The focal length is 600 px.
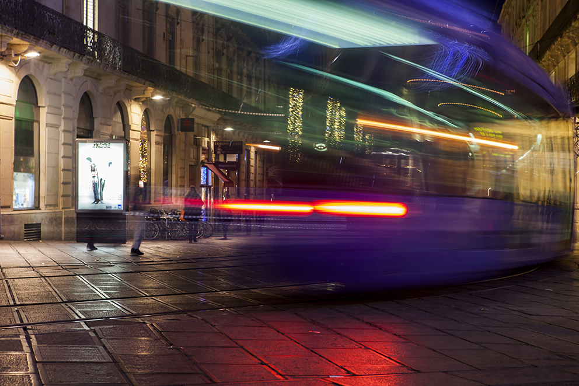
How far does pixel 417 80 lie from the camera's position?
7.56m

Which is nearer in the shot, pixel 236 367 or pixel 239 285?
pixel 236 367

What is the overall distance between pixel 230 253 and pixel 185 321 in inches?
287

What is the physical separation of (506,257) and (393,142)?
3.32m

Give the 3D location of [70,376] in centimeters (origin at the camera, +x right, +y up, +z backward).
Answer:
(-147, -123, -401)

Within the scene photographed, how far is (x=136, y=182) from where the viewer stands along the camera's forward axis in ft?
73.9

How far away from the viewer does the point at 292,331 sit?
5.59 meters

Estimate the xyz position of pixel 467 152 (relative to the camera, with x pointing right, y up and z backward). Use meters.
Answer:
(2.42, 0.56, -8.13)

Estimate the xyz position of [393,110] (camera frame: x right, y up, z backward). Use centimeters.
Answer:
(129, 102, -738)

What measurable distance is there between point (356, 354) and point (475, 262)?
4.29m

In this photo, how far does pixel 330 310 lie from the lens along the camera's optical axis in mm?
6703

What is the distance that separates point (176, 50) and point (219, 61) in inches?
206

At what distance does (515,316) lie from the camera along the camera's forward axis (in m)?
6.67

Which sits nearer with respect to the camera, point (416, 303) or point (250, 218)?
point (416, 303)

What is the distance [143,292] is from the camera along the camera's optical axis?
7688 millimetres

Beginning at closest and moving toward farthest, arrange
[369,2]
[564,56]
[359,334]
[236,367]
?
[236,367], [359,334], [369,2], [564,56]

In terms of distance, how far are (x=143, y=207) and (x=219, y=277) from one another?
5.03 m

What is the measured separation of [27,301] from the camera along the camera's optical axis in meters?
6.77

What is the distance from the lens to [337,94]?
7133mm

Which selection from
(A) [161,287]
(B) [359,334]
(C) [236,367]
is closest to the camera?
(C) [236,367]

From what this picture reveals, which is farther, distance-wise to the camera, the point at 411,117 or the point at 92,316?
the point at 411,117

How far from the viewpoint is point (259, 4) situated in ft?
22.7

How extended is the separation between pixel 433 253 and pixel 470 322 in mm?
1554
